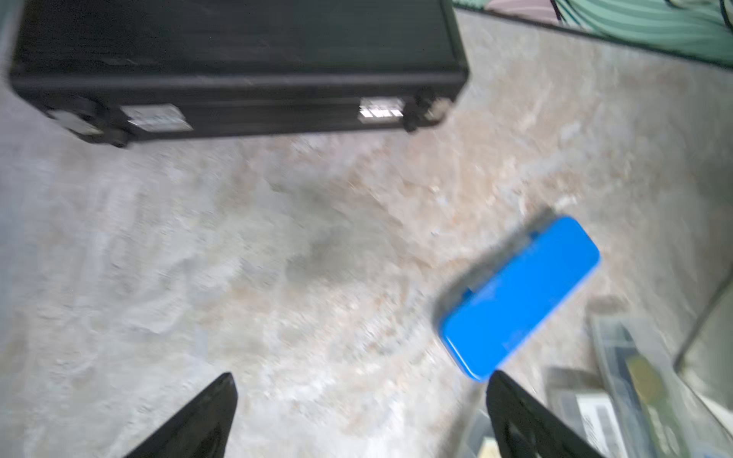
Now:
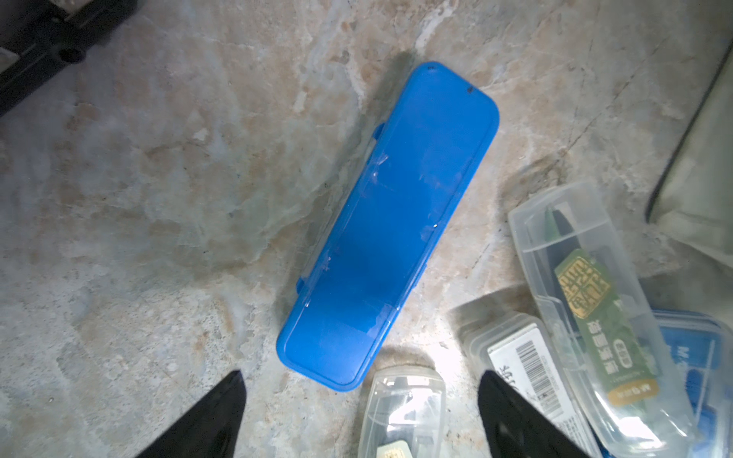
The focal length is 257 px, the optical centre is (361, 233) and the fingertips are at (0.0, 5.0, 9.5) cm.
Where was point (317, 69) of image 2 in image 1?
[504, 191]
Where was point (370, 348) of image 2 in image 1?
[497, 361]
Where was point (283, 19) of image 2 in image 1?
[495, 163]
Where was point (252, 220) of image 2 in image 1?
[442, 243]
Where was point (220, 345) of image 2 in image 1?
[390, 308]
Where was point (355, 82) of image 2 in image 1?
[521, 206]
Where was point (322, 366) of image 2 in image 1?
[466, 355]
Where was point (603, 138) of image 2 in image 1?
[649, 304]
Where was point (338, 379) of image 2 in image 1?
[473, 368]
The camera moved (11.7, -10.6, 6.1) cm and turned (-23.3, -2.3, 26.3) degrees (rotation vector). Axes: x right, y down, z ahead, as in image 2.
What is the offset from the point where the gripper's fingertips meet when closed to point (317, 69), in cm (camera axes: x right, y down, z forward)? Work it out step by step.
In image 1: (504, 191)
Lens distortion: small
Without the rotation = (504, 191) rotated by (23.3, 2.3, -26.3) degrees = (483, -15)
Parallax in x = 483 - 317 = 166 px
Pixels from centre = 483 - 361 = 122 px
Depth = (focal length * move right - pixels from centre * move ahead) / parallax = (257 * 11.7 - 122 * 6.1) / 166 = (3006.9 - 744.2) / 166 = 2262.7 / 166 = 13.6 cm
Right of the camera: about -2.4 cm
Down from the camera: about -8.1 cm
Offset = (right, down, depth) - fingertips = (-2.4, -8.1, 13.6) - (0.0, 5.0, 9.5) = (-2.4, -13.1, 4.1) cm
Between the fingers? no
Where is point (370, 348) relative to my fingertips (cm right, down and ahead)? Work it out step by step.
In image 1: (497, 361)
Lens distortion: small
Without the rotation = (497, 361) rotated by (23.3, 2.3, -26.3) degrees = (520, 182)
Parallax in y = 182 - 348 = -166 px
Pixels from centre = 182 - 233 = -51 px
Depth = (focal length * move down - pixels from centre * move ahead) / parallax = (257 * (-10.6) - (-51) * 6.1) / (-166) = (-2724.2 - (-311.1)) / (-166) = -2413.1 / (-166) = 14.5 cm
Right of the camera: about 0.5 cm
Down from the camera: about 6.1 cm
Offset = (right, down, depth) - fingertips = (0.5, 6.1, 14.5) - (0.0, 5.0, 9.5) = (0.5, 1.1, 5.0) cm
Between the fingers? no
